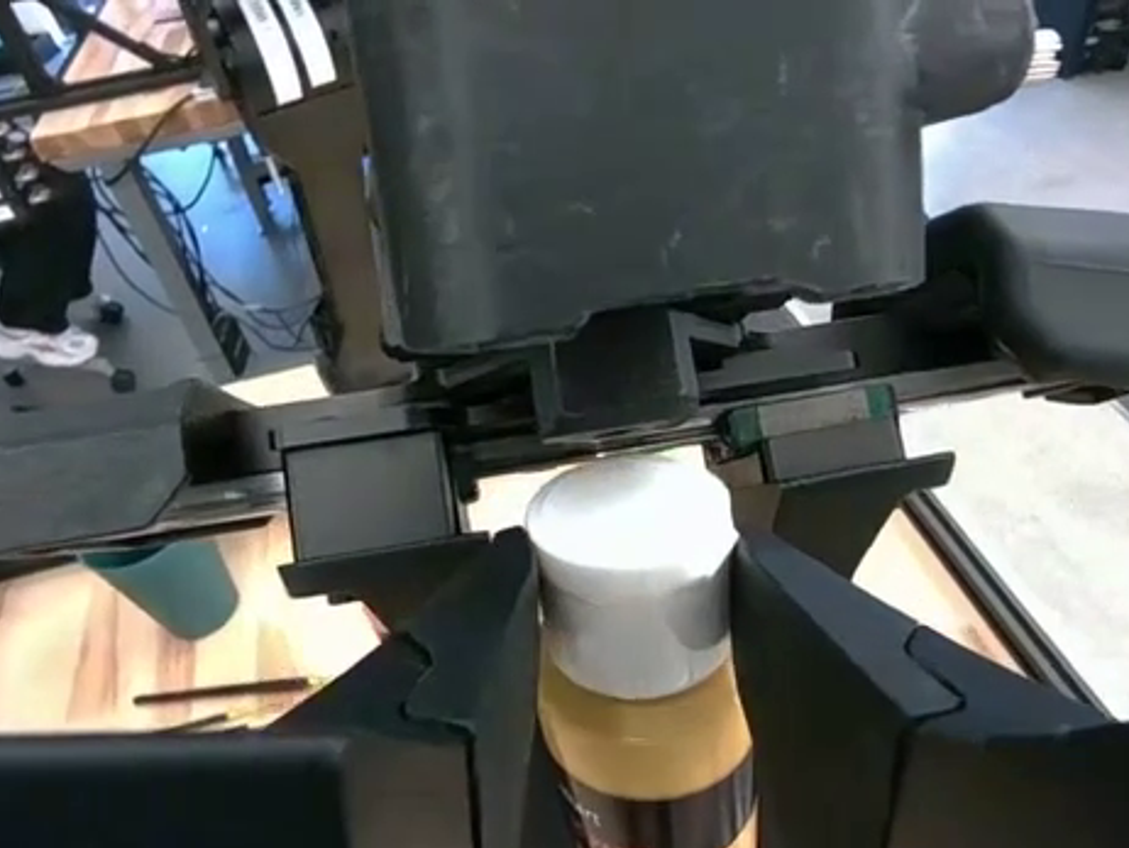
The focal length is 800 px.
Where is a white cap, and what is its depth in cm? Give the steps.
Position in the image: (634, 536)
Edge pixels: (619, 457), (659, 696)
Size in the image = sqrt((659 - 619)**2 + (696 - 457)**2) = 242 px
Actual size ~ 3.2 cm
Depth = focal length * actual size / size in the image = 800 * 3.2 / 242 = 10.6 cm
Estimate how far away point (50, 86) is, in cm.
146.8
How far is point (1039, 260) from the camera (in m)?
0.113
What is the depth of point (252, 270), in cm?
231.2
